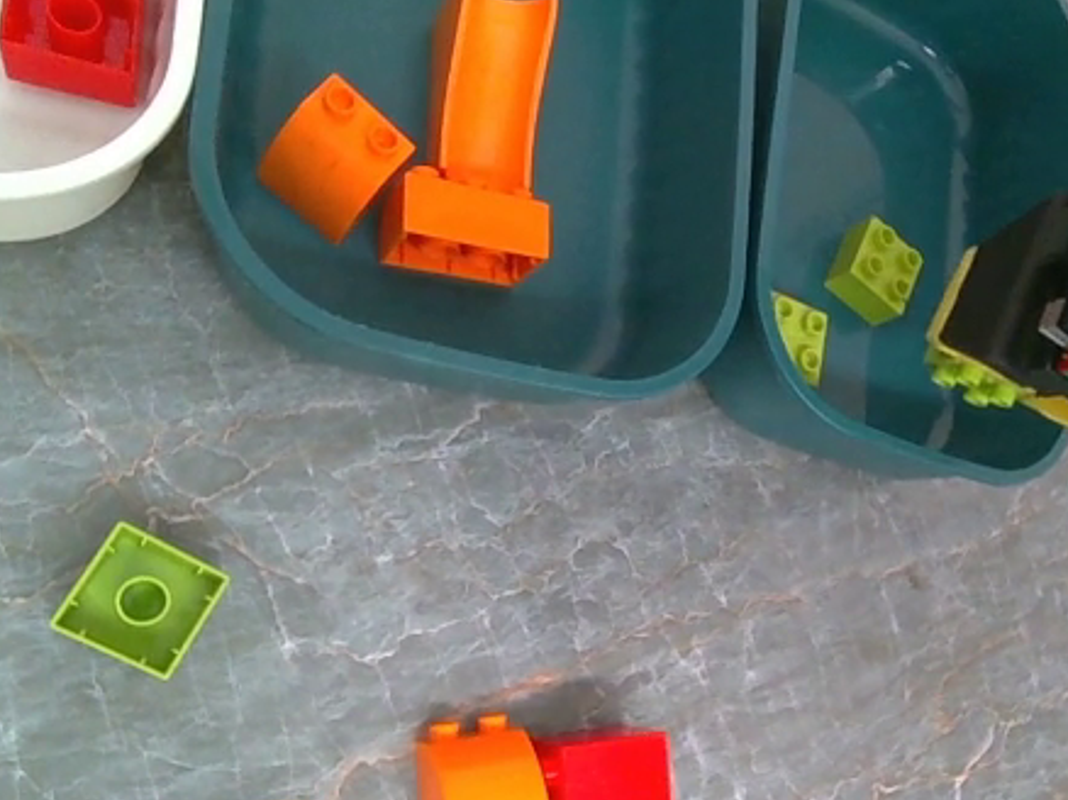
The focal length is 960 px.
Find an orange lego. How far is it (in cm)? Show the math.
Pixel: (330, 162)
Endpoints: (293, 206), (374, 108)
Span in the image = sqrt((374 - 293)**2 + (206 - 108)**2) = 127 px
True span ~ 4.0 cm
Distance from the camera = focal length * true span / span in the image = 960 * 4.0 / 127 = 30.2 cm
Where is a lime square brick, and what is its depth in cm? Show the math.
Pixel: (140, 606)
Endpoints: (84, 571), (197, 632)
Span in the image = sqrt((197 - 84)**2 + (632 - 571)**2) = 128 px
True span ~ 3.2 cm
Distance from the camera = focal length * true span / span in the image = 960 * 3.2 / 128 = 24.0 cm
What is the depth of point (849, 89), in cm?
43.9
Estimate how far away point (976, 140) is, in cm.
46.6
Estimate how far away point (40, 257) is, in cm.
27.0
